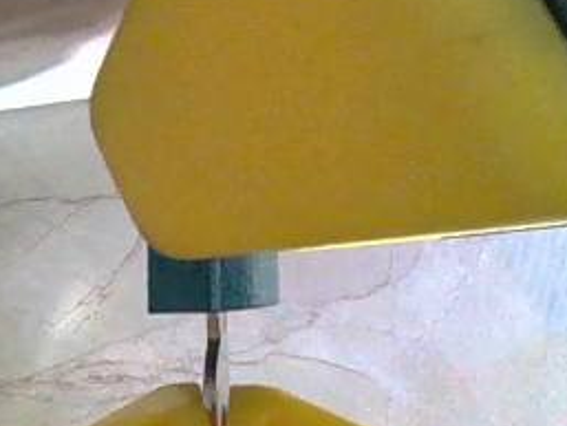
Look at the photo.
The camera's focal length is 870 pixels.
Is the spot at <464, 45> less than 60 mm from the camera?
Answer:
yes
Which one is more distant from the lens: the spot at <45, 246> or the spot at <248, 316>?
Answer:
the spot at <248, 316>
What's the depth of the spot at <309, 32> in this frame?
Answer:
51 mm
